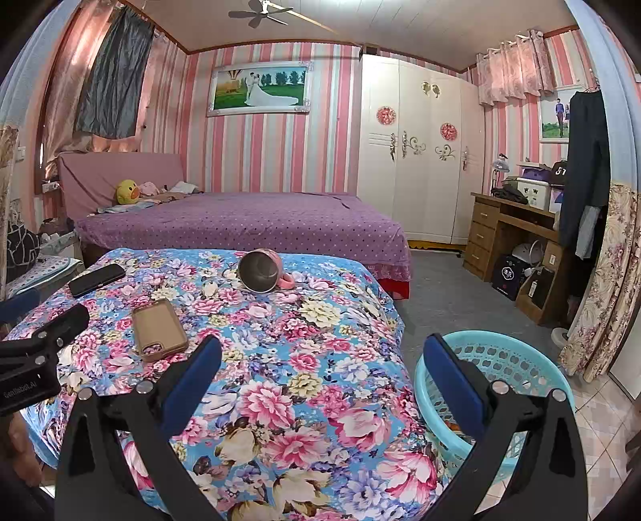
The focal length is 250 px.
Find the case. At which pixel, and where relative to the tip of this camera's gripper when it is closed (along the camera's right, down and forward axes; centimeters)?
[159,329], offset (-24.3, 6.2, 17.4)

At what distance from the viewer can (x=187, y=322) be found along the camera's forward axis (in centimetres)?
33.0

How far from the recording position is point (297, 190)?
2.998m

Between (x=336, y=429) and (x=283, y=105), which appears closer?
(x=336, y=429)

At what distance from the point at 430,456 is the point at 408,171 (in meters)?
2.621

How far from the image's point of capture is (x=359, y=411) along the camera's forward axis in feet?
0.695

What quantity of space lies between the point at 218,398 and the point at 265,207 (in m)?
1.344

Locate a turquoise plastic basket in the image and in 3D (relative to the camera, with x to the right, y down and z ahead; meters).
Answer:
(502, 352), at (0.300, 0.147, 0.307)

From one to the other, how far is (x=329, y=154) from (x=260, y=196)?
121.5 centimetres

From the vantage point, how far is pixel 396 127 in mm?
2212

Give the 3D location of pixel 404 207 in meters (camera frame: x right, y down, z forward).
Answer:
(0.888, -0.593, 2.503)

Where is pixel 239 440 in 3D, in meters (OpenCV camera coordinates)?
(-0.074, 0.162, 0.174)

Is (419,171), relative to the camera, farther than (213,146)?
No

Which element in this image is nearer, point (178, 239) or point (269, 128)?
point (178, 239)

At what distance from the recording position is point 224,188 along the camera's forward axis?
2.932 meters

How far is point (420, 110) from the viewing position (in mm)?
2151

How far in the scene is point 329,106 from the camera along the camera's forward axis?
2.639 meters

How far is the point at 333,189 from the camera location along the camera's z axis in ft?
9.886

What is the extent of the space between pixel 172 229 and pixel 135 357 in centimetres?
103.0
